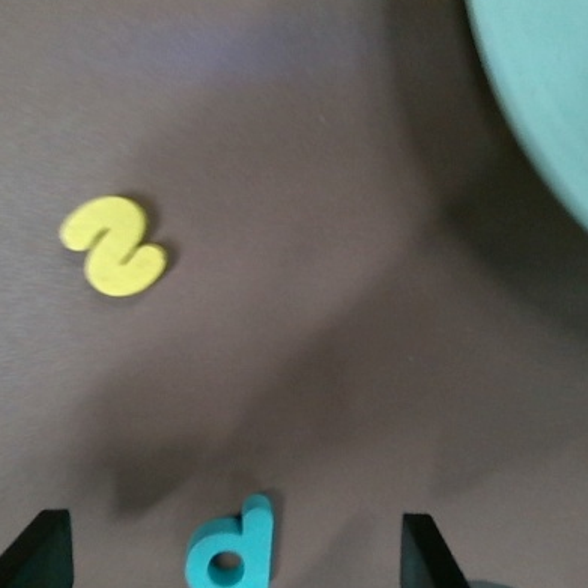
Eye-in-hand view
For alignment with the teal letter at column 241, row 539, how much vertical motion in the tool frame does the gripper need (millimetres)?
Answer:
down 3mm
